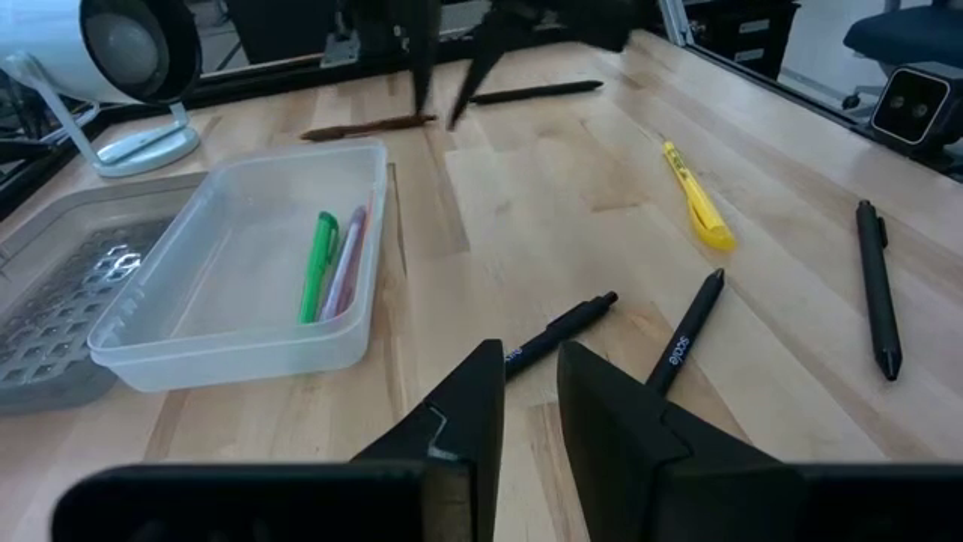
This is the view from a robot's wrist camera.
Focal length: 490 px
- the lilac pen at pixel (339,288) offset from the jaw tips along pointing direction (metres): 0.189
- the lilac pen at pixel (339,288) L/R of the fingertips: left
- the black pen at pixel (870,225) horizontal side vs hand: right
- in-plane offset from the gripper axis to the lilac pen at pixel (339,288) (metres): left by 0.103 and down by 0.057
